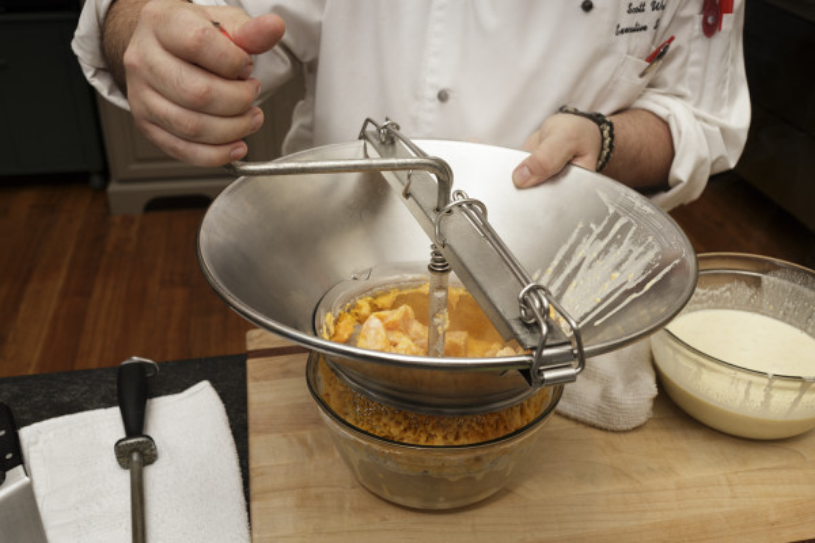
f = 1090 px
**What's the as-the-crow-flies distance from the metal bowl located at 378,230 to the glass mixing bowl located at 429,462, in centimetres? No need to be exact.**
20

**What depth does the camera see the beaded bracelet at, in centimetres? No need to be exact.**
96

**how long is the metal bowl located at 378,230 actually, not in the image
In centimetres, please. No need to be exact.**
38

